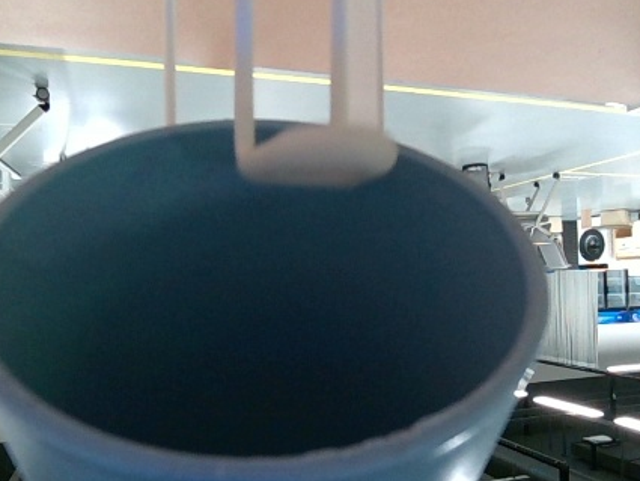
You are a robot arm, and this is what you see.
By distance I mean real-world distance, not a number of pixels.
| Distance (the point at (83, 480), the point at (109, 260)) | 0.06 metres. |
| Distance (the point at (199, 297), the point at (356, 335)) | 0.04 metres. |
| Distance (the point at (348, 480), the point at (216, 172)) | 0.08 metres. |
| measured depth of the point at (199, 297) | 0.14 metres. |
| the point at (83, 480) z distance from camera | 0.07 metres. |
